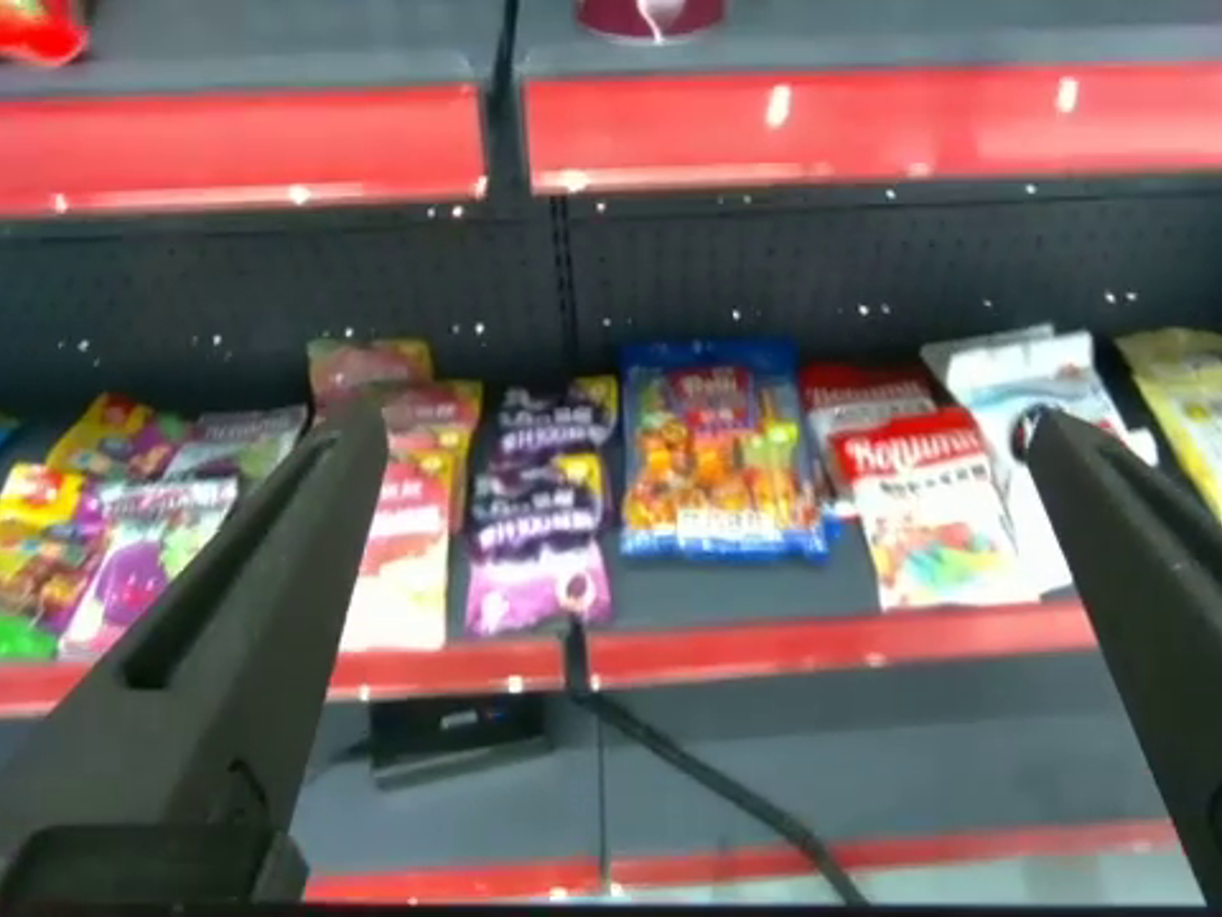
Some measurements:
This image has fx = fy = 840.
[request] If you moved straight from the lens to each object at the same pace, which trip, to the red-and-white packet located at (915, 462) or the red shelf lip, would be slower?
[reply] the red-and-white packet
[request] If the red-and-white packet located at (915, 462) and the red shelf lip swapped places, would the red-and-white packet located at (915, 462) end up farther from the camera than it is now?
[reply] no
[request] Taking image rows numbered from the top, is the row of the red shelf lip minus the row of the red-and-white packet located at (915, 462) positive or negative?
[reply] negative
